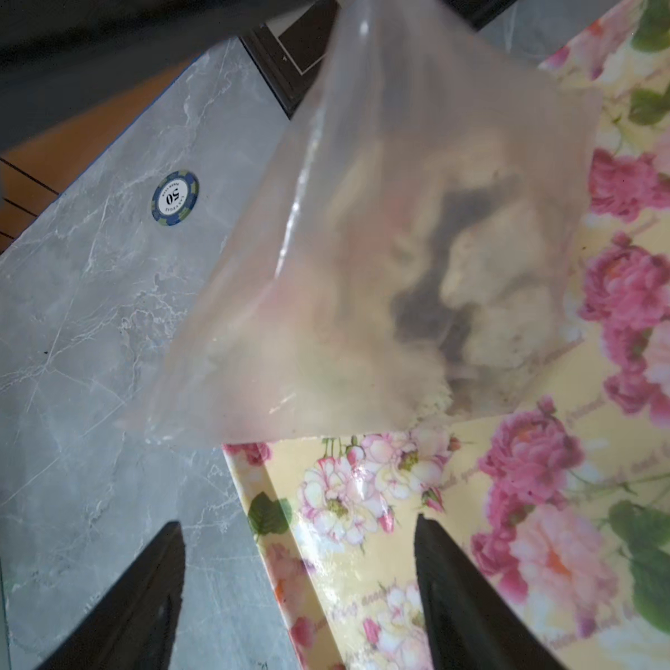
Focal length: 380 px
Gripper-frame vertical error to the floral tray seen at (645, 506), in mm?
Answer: Go 22 millimeters down.
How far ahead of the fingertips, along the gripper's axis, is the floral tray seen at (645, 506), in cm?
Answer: Close to 2.8 centimeters.
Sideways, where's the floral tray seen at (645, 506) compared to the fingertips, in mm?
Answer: Should be 118 millimeters right.
